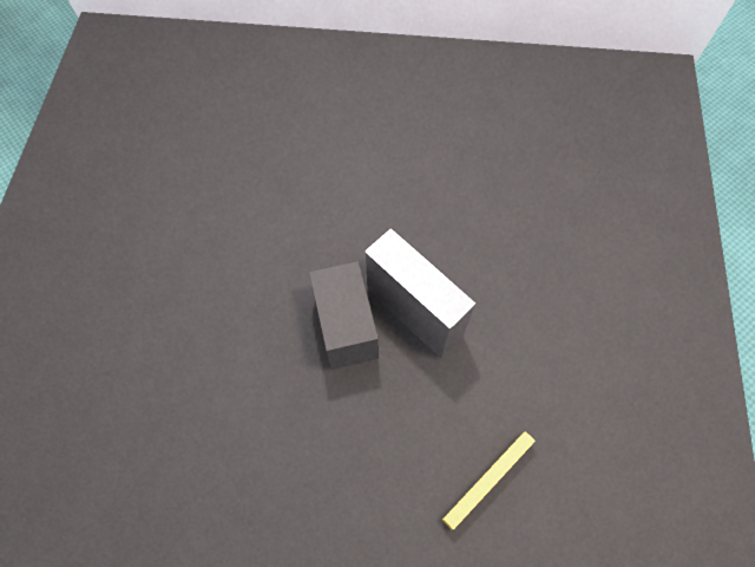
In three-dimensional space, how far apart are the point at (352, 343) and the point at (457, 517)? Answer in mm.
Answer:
221 mm
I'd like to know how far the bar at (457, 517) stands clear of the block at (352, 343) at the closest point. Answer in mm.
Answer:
184 mm
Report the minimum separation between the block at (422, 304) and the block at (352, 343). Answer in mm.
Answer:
8 mm
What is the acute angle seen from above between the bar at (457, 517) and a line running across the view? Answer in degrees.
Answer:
44 deg
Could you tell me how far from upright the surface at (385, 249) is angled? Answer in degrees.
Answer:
90 deg
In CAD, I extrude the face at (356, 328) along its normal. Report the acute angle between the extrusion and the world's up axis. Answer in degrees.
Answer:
0 deg
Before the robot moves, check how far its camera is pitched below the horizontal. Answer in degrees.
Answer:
65 deg
